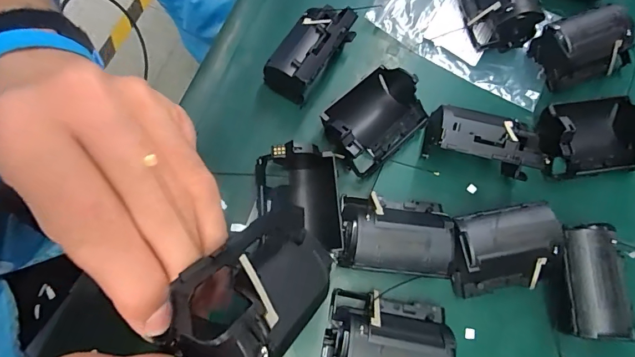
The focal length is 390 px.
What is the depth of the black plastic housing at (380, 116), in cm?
28.2
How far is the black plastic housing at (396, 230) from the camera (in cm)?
25.4
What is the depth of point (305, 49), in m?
0.27
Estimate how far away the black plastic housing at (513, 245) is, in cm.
25.5
